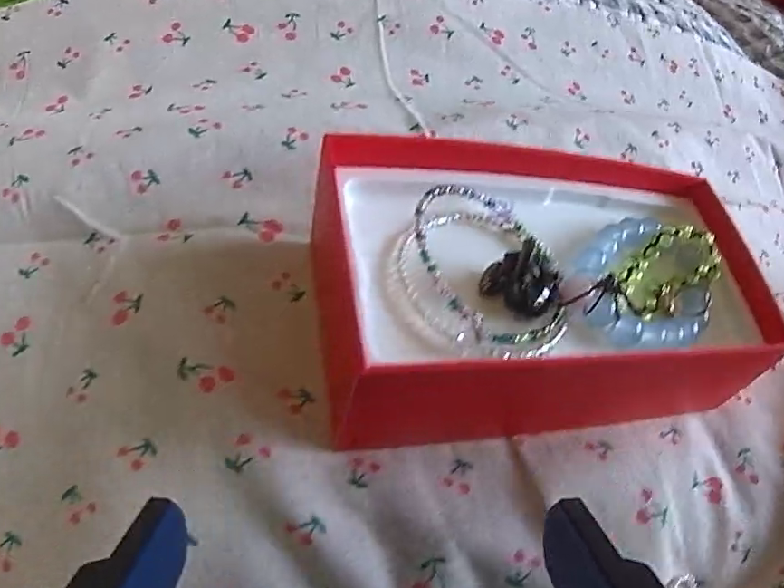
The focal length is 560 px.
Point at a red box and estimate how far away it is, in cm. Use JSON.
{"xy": [453, 400], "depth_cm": 15.9}
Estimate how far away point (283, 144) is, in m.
0.231
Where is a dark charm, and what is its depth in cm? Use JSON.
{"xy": [528, 284], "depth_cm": 17.2}
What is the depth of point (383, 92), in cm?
28.2
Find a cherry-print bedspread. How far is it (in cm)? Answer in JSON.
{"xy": [4, 297], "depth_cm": 18.5}
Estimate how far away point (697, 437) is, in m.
0.207
